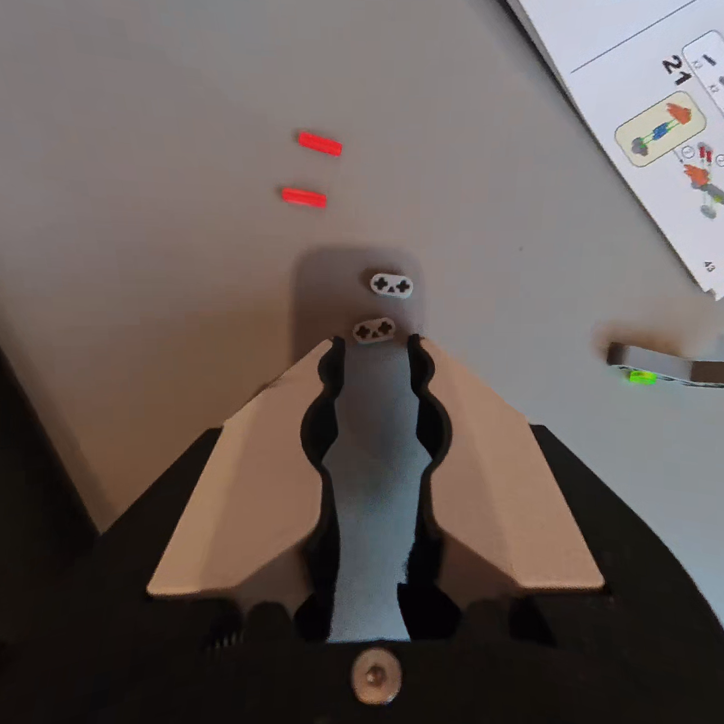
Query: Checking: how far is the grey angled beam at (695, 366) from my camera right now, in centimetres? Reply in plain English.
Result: The camera's distance to the grey angled beam at (695, 366) comes out to 14.3 cm.
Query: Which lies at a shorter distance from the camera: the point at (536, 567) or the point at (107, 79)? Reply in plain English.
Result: Looking at the point at (536, 567) and the point at (107, 79), what sits nearer the lens is the point at (536, 567).
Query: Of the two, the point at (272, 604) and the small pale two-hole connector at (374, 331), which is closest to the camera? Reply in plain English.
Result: In the comparison between the point at (272, 604) and the small pale two-hole connector at (374, 331), the closer to the camera is the point at (272, 604).
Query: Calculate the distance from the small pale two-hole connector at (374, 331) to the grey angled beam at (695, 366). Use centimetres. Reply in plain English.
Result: The Euclidean distance from the small pale two-hole connector at (374, 331) to the grey angled beam at (695, 366) measures 11.4 cm.
